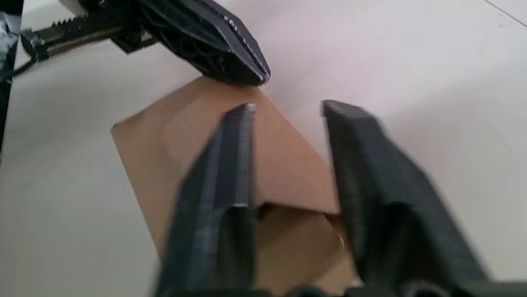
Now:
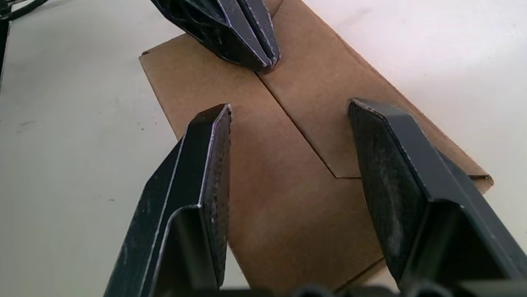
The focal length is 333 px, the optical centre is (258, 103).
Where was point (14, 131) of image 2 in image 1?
[15, 192]
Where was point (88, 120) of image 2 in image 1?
[83, 179]
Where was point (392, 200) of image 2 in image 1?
on the gripper
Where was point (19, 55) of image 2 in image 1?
[21, 118]
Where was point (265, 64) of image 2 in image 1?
moved
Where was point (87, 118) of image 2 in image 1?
[82, 177]
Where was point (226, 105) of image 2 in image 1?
on the gripper
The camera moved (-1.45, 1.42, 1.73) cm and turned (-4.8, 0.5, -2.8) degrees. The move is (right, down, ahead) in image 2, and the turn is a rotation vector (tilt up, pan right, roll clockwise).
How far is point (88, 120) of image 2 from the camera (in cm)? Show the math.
Match in image 1: (83, 179)
Lens distortion: small
Without the rotation = (83, 179) rotated by (4.8, -0.5, 2.8) degrees = (79, 142)
Disparity in y = 142 − 120 = 22 px
Pixels from centre = 142 − 103 = 39 px
Depth = (focal length × move down − pixels from centre × move ahead) / disparity = (333 × 1.42 − 39 × 1.73) / 22 = (472.86 − 67.47) / 22 = 405.39 / 22 = 18.4 cm
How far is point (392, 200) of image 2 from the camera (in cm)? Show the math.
Match in image 1: it moves with the camera, so can't triangulate
Depth by eye ≈ 7.0 cm
